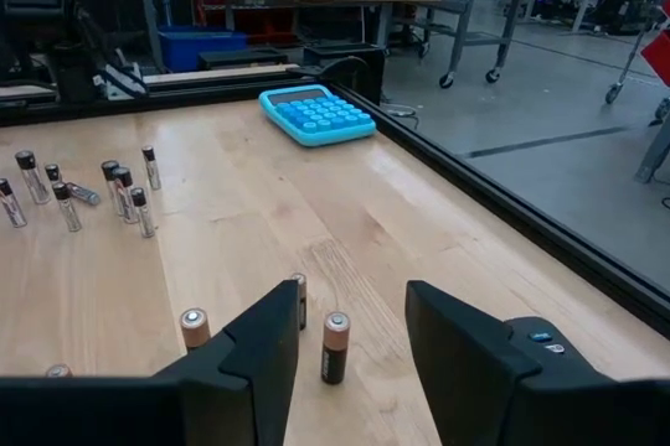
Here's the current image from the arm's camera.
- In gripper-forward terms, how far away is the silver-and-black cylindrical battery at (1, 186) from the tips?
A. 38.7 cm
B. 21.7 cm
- B. 21.7 cm
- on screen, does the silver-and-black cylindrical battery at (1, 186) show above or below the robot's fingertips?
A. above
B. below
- A. above
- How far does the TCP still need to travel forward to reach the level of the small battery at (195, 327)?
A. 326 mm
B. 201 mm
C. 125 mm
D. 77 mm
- D. 77 mm
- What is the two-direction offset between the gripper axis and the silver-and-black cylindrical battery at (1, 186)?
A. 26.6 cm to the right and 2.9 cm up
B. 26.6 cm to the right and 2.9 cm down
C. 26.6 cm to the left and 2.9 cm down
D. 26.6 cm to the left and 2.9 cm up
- C. 26.6 cm to the left and 2.9 cm down
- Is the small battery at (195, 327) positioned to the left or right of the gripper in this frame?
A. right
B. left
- B. left
